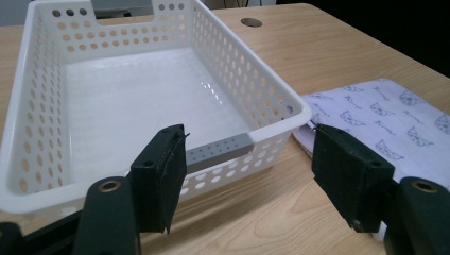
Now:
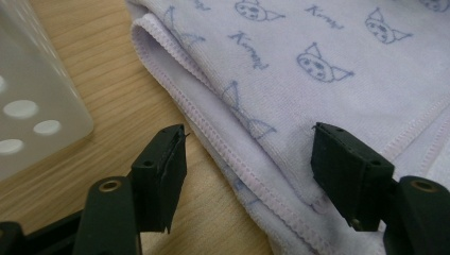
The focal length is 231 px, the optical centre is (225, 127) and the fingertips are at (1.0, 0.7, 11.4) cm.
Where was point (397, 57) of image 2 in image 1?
[427, 154]
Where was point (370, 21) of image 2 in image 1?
[410, 133]
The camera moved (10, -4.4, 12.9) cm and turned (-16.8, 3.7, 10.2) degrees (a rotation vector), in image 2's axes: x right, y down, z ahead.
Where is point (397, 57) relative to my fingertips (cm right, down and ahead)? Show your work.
Same point in image 1: (427, 154)
Lens distortion: small
Without the rotation = (427, 154) rotated by (16.8, -3.7, -10.2) degrees = (403, 52)
Shift in x = 403 - 397 = 6 px, too small to triangulate
Depth by eye ≈ 13.1 cm
Right of the camera = (x - centre x) × depth / focal length = (397 - 225) × 13.1 / 231 = 9.8 cm
Down from the camera = (y - centre y) × depth / focal length = (57 - 127) × 13.1 / 231 = -4.0 cm
Offset = (right, down, depth) - fingertips = (9.8, -4.0, 13.1) - (1.0, 0.7, 11.4) = (8.8, -4.7, 1.7) cm
Would the fingertips close on that exact spot? no
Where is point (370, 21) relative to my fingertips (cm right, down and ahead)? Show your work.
Same point in image 1: (410, 133)
Lens distortion: small, but the shift is too small to rely on once the turn is undone
Depth by eye ≈ 14.1 cm
Right of the camera ≈ 9.0 cm
Down from the camera ≈ -6.5 cm
Offset = (right, down, depth) - fingertips = (9.0, -6.5, 14.1) - (1.0, 0.7, 11.4) = (8.0, -7.2, 2.7) cm
Would the fingertips close on that exact spot? no
